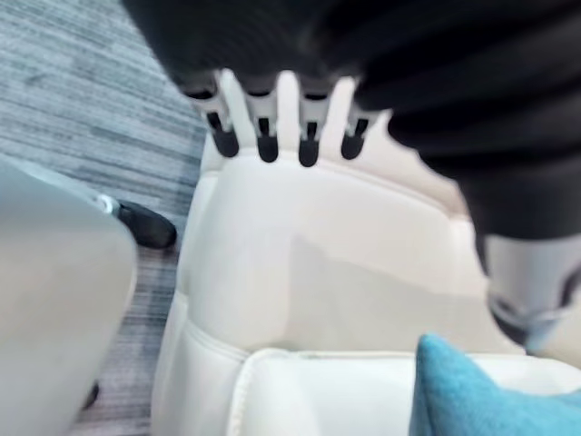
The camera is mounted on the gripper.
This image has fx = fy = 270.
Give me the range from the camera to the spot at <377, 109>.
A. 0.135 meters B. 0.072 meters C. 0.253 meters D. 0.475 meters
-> B. 0.072 meters
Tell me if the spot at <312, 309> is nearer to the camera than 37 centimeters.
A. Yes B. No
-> A. Yes
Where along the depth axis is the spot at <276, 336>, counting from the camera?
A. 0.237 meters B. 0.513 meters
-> A. 0.237 meters
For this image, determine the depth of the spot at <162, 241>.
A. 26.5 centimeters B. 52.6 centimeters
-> B. 52.6 centimeters
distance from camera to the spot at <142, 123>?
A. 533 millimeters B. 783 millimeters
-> A. 533 millimeters
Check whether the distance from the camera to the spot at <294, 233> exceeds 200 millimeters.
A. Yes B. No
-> A. Yes
